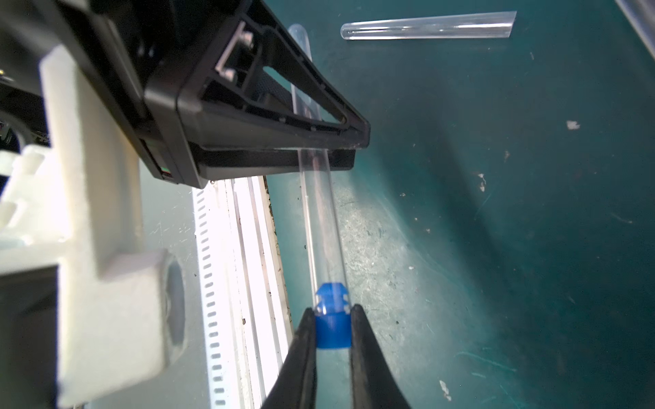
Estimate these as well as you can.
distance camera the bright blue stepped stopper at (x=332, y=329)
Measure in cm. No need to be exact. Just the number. 9
